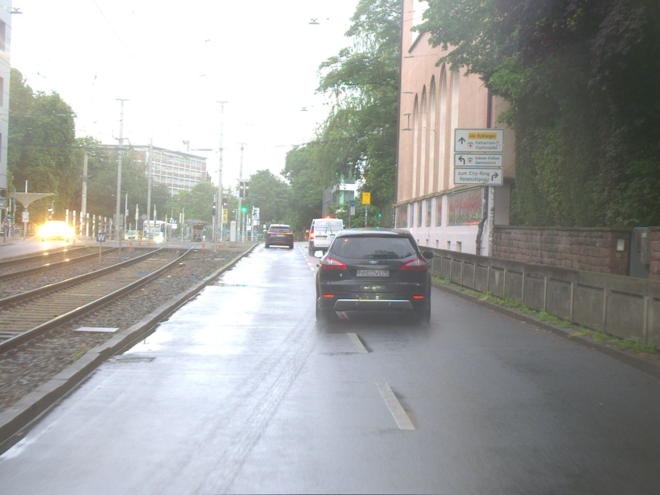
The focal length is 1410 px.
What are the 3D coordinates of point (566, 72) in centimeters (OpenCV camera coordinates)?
(542, -397, 3231)

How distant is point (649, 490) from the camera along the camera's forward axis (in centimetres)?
829

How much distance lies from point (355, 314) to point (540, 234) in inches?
549

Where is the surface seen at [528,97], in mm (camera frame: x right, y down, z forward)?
(4857, -3658, 34607)

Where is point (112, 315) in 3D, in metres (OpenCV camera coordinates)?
(-3.33, 1.03, 21.59)

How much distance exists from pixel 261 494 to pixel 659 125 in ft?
72.4

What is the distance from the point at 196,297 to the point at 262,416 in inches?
633

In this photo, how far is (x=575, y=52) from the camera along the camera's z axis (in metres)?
29.6

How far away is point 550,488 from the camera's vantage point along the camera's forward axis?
8312mm

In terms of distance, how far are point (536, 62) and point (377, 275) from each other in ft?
33.1

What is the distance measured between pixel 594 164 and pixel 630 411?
19804 mm

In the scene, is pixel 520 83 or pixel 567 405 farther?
pixel 520 83

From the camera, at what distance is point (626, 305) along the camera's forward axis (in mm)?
17929

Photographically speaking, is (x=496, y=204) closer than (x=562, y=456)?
No

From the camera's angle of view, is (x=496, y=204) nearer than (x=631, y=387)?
No

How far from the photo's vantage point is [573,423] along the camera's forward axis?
1128 centimetres

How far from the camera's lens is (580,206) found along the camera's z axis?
3296cm

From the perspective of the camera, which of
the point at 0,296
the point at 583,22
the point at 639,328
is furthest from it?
the point at 583,22

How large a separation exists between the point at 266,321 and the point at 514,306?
5900mm

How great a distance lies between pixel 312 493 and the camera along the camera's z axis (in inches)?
318

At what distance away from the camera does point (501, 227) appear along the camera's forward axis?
43.6 meters

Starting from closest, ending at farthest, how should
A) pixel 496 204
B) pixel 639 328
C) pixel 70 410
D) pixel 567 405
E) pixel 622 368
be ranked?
pixel 70 410 < pixel 567 405 < pixel 622 368 < pixel 639 328 < pixel 496 204

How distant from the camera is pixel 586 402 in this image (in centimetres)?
1244
